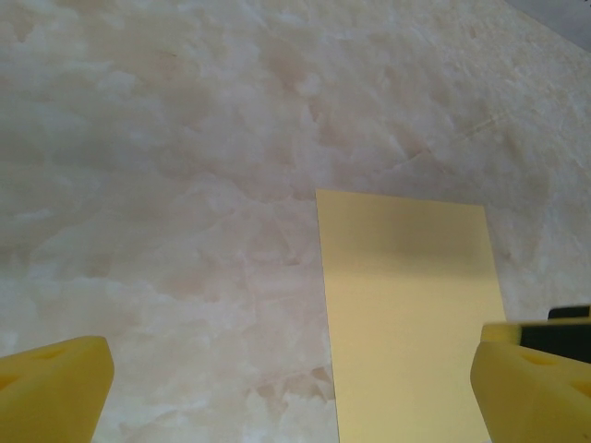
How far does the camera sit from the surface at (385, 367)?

24.6 cm.

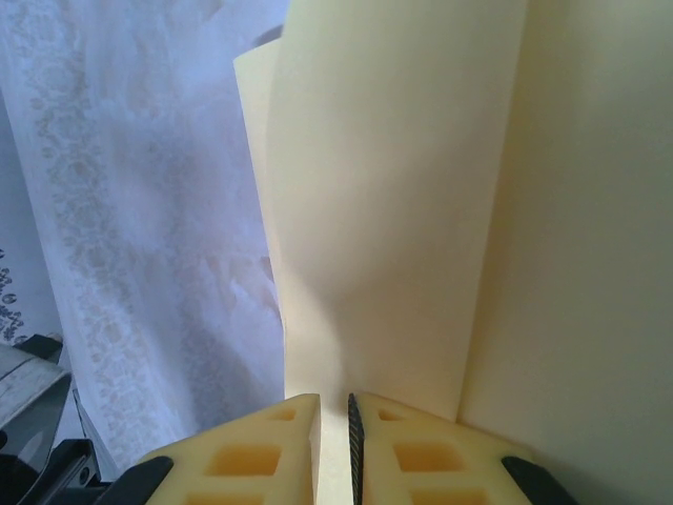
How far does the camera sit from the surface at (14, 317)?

52.5 cm.

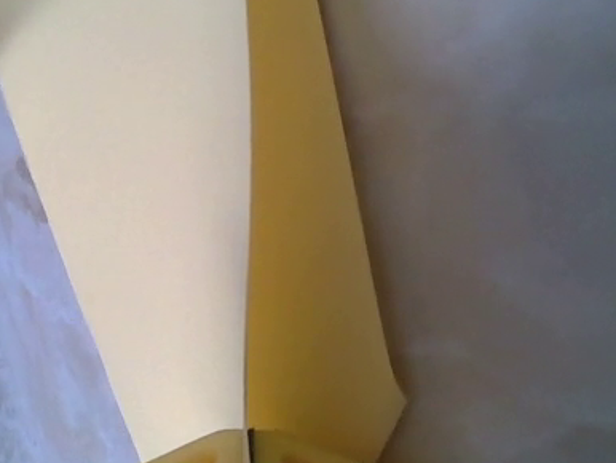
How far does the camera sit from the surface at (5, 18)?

12.3 cm.

